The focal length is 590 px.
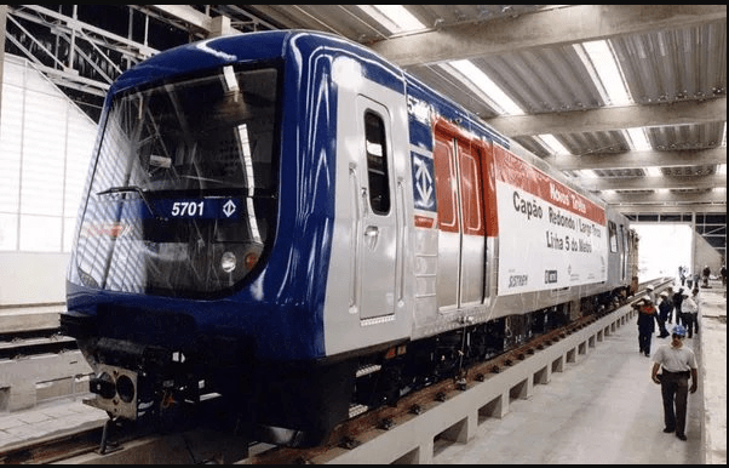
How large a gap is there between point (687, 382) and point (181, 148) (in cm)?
655

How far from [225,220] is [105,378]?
1458 mm

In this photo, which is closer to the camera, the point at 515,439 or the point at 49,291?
the point at 515,439

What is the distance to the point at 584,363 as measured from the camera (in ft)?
39.5

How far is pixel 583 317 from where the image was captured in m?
15.7

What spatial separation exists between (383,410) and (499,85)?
960 cm

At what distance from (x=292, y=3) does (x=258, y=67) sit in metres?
5.72

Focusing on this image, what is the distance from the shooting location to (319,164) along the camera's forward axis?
3.84 m

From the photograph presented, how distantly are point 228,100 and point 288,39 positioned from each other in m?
0.60

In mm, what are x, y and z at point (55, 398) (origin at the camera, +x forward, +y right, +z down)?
(8453, -4396, 2332)

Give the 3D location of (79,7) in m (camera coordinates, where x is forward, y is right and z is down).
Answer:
(12.75, -6.11, -4.84)

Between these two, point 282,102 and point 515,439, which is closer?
point 282,102

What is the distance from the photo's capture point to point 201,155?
4215mm

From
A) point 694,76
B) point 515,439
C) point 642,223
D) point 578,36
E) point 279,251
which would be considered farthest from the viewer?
point 642,223

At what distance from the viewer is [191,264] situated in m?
4.00

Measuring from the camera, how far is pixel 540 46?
31.9ft

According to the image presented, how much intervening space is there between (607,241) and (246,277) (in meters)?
13.1

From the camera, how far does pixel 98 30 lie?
37.3ft

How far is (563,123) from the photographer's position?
50.2 ft

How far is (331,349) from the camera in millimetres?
3771

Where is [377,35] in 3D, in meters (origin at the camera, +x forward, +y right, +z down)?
(10.68, 0.23, -3.55)

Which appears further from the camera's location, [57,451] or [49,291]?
[49,291]

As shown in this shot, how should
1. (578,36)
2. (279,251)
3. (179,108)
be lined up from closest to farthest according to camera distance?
(279,251) < (179,108) < (578,36)
